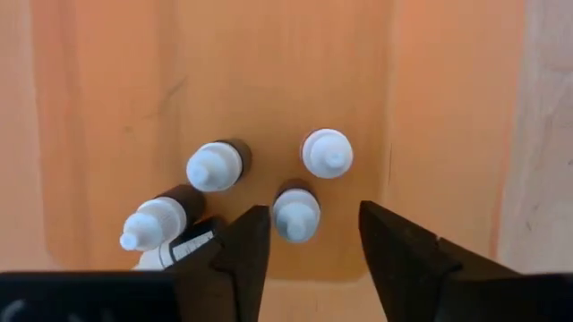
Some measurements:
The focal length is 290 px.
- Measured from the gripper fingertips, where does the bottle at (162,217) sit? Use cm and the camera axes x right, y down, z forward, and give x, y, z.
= -5.6, 0.2, -0.4
